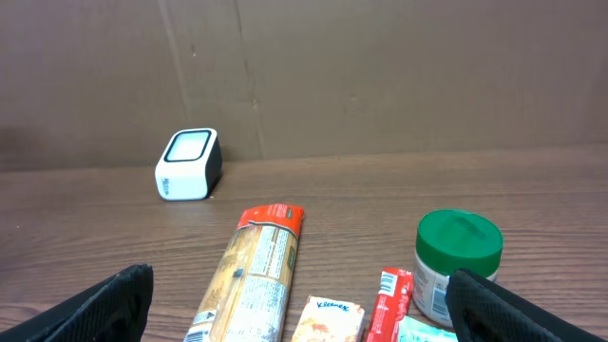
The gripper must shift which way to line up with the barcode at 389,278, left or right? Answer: That's right.
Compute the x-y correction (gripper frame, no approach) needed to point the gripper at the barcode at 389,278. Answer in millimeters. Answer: In the gripper's own frame, pointing the fingers straight at the barcode at 389,278 calls for a shift of 89 millimeters right and 160 millimeters down.
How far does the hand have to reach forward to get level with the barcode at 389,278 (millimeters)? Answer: Approx. 168 millimeters.
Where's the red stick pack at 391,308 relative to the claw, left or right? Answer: I'm going with right.
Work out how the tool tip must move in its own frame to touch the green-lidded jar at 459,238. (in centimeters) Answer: Go 12.8 centimeters right, 8.4 centimeters down and 13.4 centimeters forward.
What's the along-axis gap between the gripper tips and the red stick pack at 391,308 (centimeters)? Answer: 13.3 centimeters.
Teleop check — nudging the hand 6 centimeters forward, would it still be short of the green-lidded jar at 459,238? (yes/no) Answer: Yes
